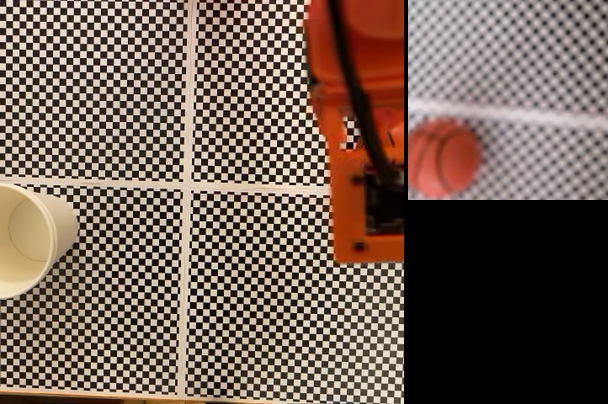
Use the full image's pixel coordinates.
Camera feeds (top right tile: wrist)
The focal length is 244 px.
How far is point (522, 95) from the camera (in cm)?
20.6
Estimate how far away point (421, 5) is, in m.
0.21
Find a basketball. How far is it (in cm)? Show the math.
Pixel: (440, 157)
Edge pixels: (429, 121), (451, 192)
Size in the image = √((451 − 429)² + (192 − 121)²) = 74 px
True size ≈ 5.1 cm
Depth = focal length × true size ÷ size in the image = 244 × 5.1 ÷ 74 = 16.8 cm
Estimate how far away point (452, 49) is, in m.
0.21
